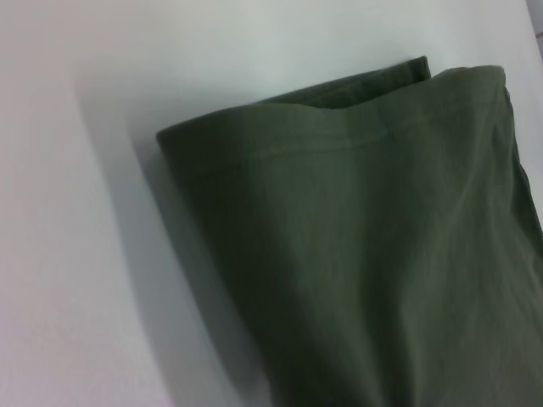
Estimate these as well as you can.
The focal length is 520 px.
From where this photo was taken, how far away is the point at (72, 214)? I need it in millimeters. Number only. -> 161
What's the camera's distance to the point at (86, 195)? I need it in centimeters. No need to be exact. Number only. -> 17
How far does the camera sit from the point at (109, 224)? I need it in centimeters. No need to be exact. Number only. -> 17
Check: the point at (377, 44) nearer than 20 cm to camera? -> no
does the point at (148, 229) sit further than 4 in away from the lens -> yes
